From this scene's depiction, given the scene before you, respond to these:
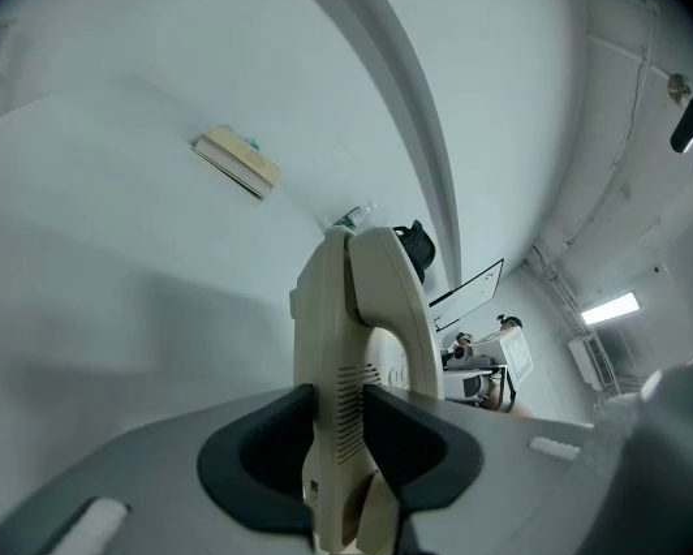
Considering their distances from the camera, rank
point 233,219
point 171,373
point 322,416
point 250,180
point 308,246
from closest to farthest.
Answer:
1. point 322,416
2. point 171,373
3. point 233,219
4. point 250,180
5. point 308,246

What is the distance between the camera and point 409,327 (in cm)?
9.7

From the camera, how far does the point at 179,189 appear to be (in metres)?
0.264

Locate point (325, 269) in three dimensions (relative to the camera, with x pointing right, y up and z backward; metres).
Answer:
(-0.012, 0.005, -0.106)

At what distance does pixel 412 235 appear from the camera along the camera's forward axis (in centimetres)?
86.9

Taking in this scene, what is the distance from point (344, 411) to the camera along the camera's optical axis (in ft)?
0.293

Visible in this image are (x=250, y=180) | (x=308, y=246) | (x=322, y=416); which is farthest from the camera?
(x=308, y=246)

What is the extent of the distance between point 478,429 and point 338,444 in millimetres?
73

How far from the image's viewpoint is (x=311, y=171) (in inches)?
36.20

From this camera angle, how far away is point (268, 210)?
510 mm

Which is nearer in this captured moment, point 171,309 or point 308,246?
point 171,309

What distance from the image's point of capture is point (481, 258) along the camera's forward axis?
2.272 meters

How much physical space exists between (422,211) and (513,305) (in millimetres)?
3517

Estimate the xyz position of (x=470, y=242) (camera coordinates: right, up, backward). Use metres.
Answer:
(1.268, 0.369, -1.838)

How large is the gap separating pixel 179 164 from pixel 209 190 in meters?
0.084

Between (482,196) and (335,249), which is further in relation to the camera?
(482,196)

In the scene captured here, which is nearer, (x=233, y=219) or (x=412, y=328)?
(x=412, y=328)

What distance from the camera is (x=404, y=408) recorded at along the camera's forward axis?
67 millimetres

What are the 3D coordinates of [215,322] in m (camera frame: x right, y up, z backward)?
(-0.163, -0.054, -0.211)

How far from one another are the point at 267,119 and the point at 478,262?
268.4 centimetres

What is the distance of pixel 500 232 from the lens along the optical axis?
1.957 metres

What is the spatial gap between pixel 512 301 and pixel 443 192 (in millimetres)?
3513

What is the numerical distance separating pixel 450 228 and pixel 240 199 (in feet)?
6.003
